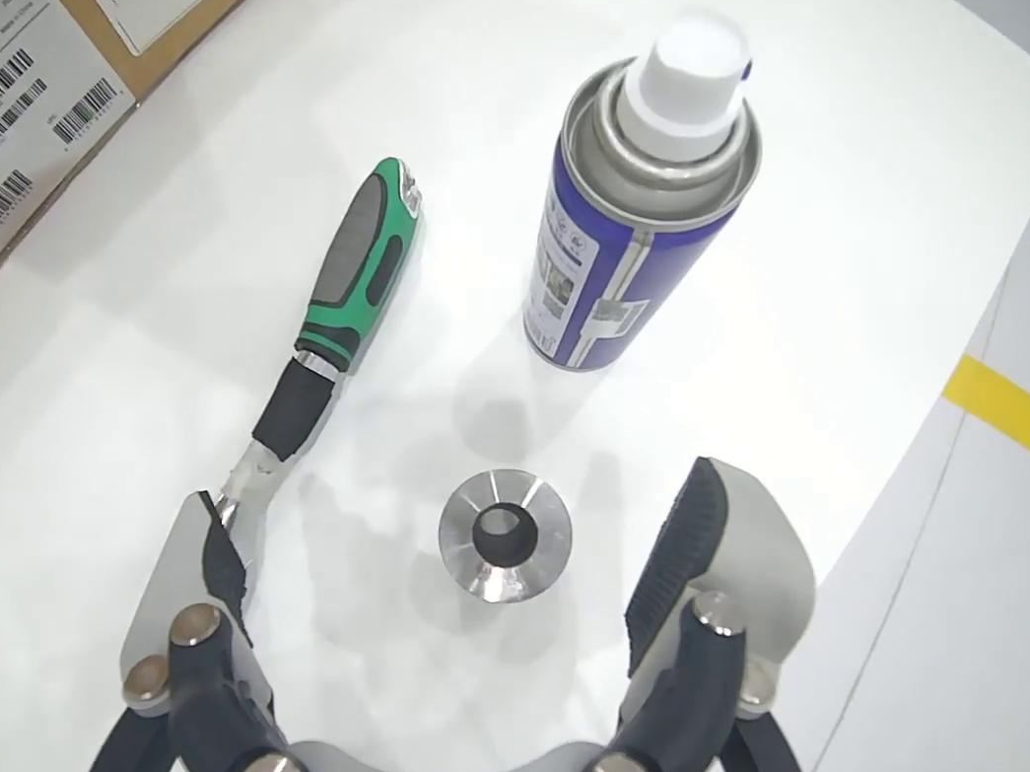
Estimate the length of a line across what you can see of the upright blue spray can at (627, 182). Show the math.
True size ≈ 4.2 cm
Opposite edges: (560, 129), (709, 246)
Size in the image = √((709 − 560)² + (246 − 129)²) = 189 px
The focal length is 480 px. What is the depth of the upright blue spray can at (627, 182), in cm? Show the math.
Distance from the camera = focal length × true size ÷ size in the image = 480 × 4.2 ÷ 189 = 10.7 cm
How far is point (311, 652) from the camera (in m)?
0.18
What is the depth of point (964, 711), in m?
0.66
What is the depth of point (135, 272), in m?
0.21
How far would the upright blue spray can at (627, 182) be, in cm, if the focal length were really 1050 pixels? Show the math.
Distance from the camera = focal length × true size ÷ size in the image = 1050 × 4.2 ÷ 189 = 23.3 cm
